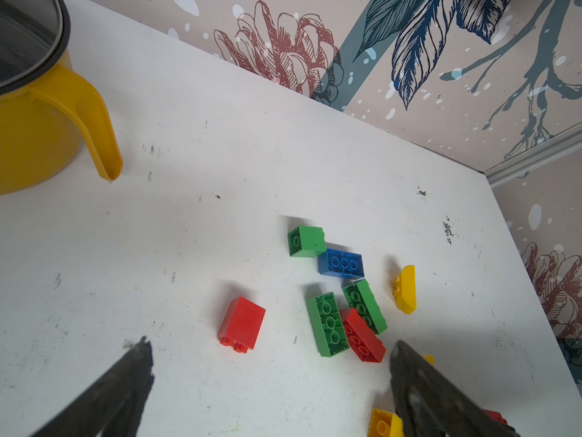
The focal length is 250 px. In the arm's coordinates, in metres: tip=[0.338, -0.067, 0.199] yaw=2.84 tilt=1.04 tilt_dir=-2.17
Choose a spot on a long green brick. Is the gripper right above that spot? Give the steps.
Long green brick: at (325, 317)
Spot straight below the gripper: (188, 355)
Gap right in the image ≈ 0.155 m
Gap up in the image ≈ 0.038 m
Image right, in the arm's axes = (cos(yaw), sin(yaw)) = (cos(2.84), sin(2.84)) = (-0.955, 0.297)
Image up, in the arm's axes = (-sin(yaw), cos(yaw)) = (-0.297, -0.955)
Move = gap right × image right + gap up × image up = 0.155 × (-0.955, 0.297) + 0.038 × (-0.297, -0.955) = (-0.159, 0.010) m
New position = tip + move = (0.338, -0.067) + (-0.159, 0.010) = (0.179, -0.057) m
Length of the move = √((-0.159)² + 0.010²) = 0.159 m
Lined up (within 0.02 m)? 0.159 ≥ 0.02, so no
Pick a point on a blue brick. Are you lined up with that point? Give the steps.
Blue brick: at (342, 264)
Spot straight below the gripper: (188, 355)
Gap right in the image ≈ 0.196 m
Gap up in the image ≈ 0.107 m
Image right, in the arm's axes = (cos(yaw), sin(yaw)) = (cos(2.84), sin(2.84)) = (-0.955, 0.297)
Image up, in the arm's axes = (-sin(yaw), cos(yaw)) = (-0.297, -0.955)
Move = gap right × image right + gap up × image up = 0.196 × (-0.955, 0.297) + 0.107 × (-0.297, -0.955) = (-0.219, -0.044) m
New position = tip + move = (0.338, -0.067) + (-0.219, -0.044) = (0.119, -0.111) m
Length of the move = √((-0.219)² + (-0.044)²) = 0.223 m
Lined up (within 0.02 m)? 0.223 ≥ 0.02, so no
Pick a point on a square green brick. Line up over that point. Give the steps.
Square green brick: at (306, 237)
Spot straight below the gripper: (188, 355)
Gap right in the image ≈ 0.125 m
Gap up in the image ≈ 0.127 m
Image right, in the arm's axes = (cos(yaw), sin(yaw)) = (cos(2.84), sin(2.84)) = (-0.955, 0.297)
Image up, in the arm's axes = (-sin(yaw), cos(yaw)) = (-0.297, -0.955)
Move = gap right × image right + gap up × image up = 0.125 × (-0.955, 0.297) + 0.127 × (-0.297, -0.955) = (-0.157, -0.084) m
New position = tip + move = (0.338, -0.067) + (-0.157, -0.084) = (0.181, -0.151) m
Length of the move = √((-0.157)² + (-0.084)²) = 0.178 m
Already lined up (within 0.02 m)? 0.178 ≥ 0.02, so no
